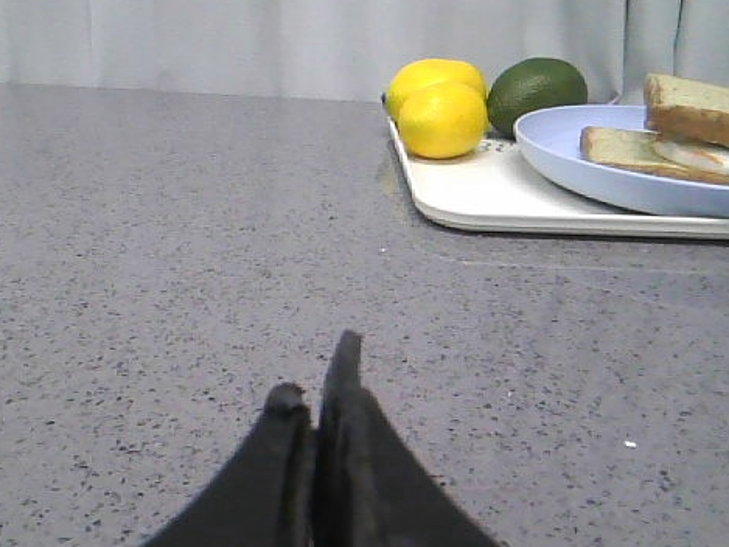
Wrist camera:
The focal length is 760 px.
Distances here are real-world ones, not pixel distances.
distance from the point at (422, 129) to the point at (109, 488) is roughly 38.3 cm
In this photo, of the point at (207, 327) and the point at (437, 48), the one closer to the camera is the point at (207, 327).
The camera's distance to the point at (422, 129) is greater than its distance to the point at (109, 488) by 32.3 cm.
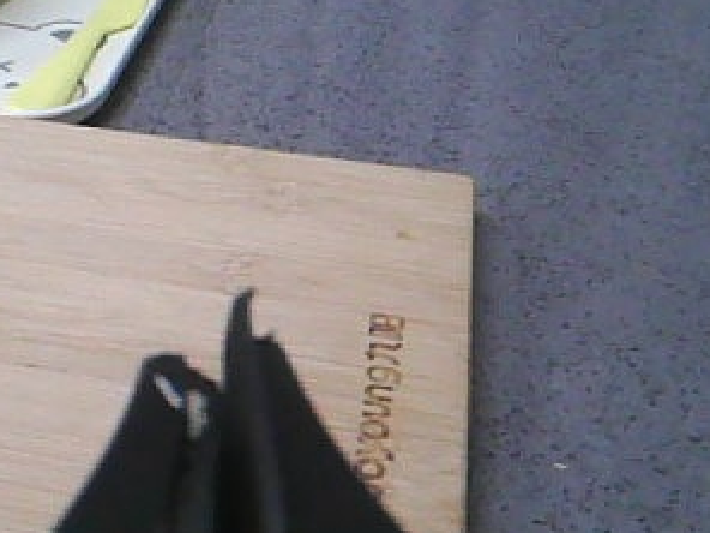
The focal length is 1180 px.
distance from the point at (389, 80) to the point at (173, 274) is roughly 18.9 cm
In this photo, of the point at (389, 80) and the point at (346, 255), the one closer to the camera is the point at (346, 255).
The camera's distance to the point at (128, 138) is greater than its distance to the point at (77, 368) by 9.8 cm.
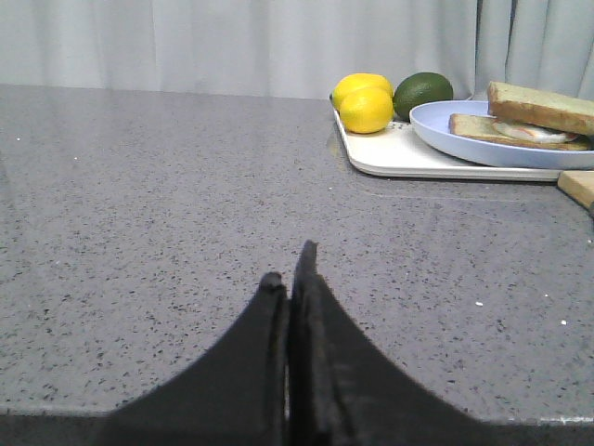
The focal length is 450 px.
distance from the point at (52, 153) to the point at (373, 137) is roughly 35.9 cm
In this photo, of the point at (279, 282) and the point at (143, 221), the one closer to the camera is the point at (279, 282).
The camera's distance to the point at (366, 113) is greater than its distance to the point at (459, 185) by 11.3 cm.
